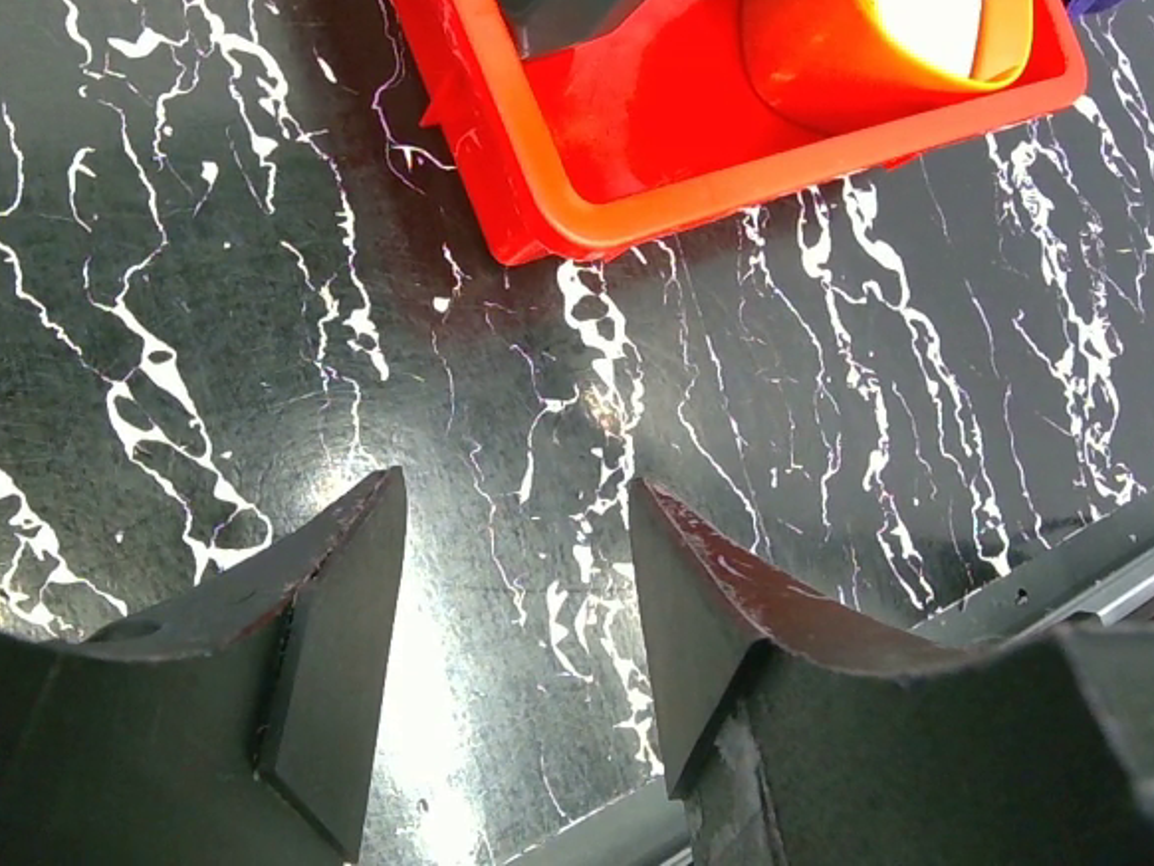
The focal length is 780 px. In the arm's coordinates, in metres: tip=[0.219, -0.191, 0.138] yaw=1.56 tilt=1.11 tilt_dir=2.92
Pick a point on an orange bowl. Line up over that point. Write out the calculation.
Orange bowl: at (827, 68)
Where the gripper would land: (373, 518)
Offset right in the image ≈ 0.166 m
Offset up in the image ≈ 0.187 m
Image right, in the arm's axes = (cos(yaw), sin(yaw)) = (cos(1.56), sin(1.56)) = (0.011, 1.000)
Image up, in the arm's axes = (-sin(yaw), cos(yaw)) = (-1.000, 0.011)
Move = offset right × image right + offset up × image up = 0.166 × (0.011, 1.000) + 0.187 × (-1.000, 0.011) = (-0.185, 0.168) m
New position = tip + move = (0.219, -0.191) + (-0.185, 0.168) = (0.034, -0.023) m
Length of the move = √((-0.185)² + 0.168²) = 0.250 m
Already lined up (within 0.02 m)? 0.250 ≥ 0.02, so no
